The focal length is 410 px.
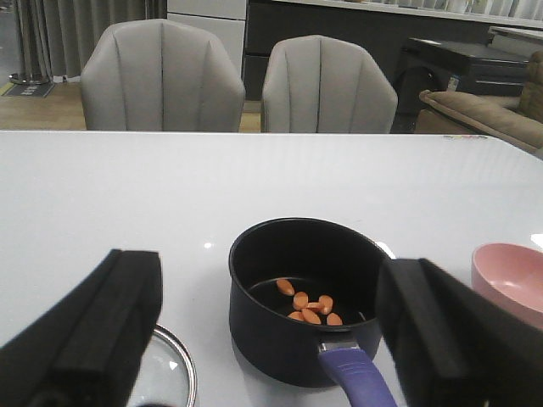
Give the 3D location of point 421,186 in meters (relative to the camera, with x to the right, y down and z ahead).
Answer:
(0.288, 0.003, 0.806)

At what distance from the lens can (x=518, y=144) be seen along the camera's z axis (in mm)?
1486

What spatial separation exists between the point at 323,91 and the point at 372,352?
3.827 feet

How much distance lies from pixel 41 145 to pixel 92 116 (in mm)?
444

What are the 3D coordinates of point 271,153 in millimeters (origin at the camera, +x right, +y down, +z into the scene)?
(0, -66, 867)

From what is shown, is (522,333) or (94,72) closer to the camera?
(522,333)

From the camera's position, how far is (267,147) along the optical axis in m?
0.893

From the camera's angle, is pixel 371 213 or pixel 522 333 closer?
pixel 522 333

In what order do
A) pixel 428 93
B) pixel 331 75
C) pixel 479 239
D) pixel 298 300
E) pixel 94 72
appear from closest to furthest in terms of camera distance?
1. pixel 298 300
2. pixel 479 239
3. pixel 94 72
4. pixel 331 75
5. pixel 428 93

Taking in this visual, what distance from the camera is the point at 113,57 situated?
122.1 centimetres

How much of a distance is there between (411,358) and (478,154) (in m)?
1.021

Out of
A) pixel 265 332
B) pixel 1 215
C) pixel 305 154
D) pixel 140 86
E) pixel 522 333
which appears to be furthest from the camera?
pixel 140 86

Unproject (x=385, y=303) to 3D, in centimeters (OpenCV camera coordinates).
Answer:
(2.8, 2.9, 10.2)

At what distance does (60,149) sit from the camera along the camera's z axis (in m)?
0.773

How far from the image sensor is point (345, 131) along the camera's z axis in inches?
57.87

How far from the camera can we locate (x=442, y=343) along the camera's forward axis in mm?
81

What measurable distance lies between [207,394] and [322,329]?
4.88 inches

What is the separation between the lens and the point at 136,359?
8.9 centimetres

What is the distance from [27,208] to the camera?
0.595 meters

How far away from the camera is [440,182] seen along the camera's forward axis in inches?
32.58

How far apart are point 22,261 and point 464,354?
53.6 centimetres

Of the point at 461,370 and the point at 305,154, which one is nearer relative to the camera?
the point at 461,370
